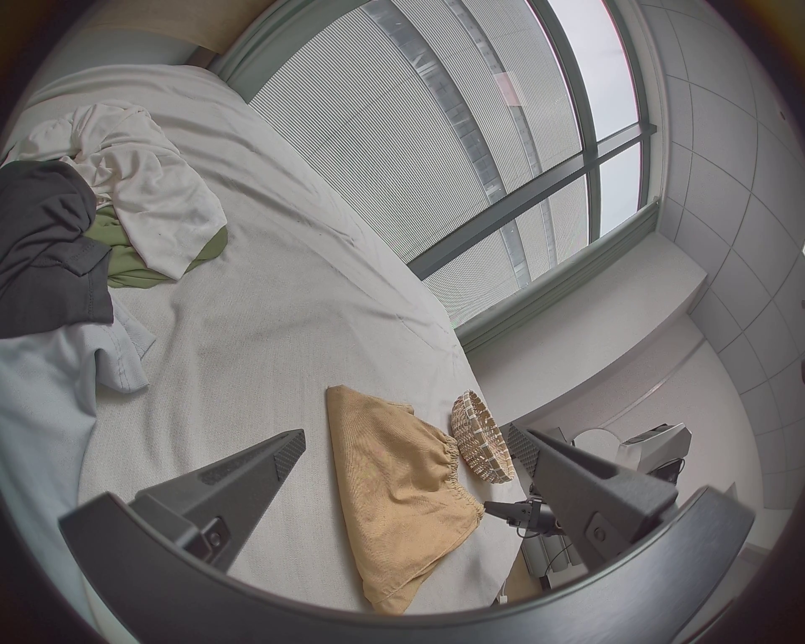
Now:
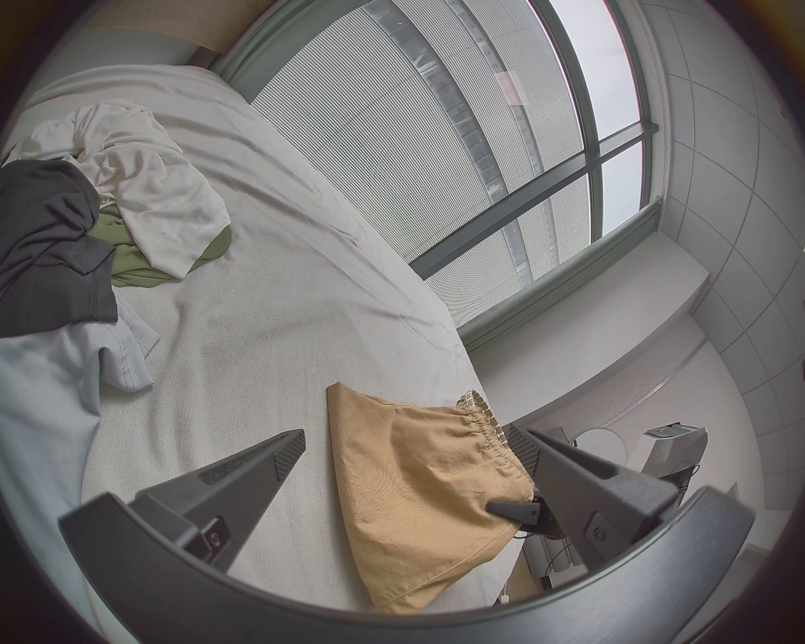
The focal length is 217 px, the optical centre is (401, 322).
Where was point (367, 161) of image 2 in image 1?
[365, 161]
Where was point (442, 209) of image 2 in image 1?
[440, 210]
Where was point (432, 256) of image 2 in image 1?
[430, 257]
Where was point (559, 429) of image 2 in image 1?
[557, 430]
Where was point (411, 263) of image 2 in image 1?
[409, 264]
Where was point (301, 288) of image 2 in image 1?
[297, 289]
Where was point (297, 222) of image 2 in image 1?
[294, 223]
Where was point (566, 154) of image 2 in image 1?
[564, 155]
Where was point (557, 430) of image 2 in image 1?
[554, 430]
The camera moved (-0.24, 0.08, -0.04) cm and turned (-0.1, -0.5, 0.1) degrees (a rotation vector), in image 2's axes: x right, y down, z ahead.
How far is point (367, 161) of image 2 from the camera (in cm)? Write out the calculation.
In image 1: (365, 161)
Lens distortion: too large to triangulate
Estimated depth ≈ 93.4 cm
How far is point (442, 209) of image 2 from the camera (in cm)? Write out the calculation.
In image 1: (440, 210)
Lens distortion: too large to triangulate
Estimated depth ≈ 123.5 cm
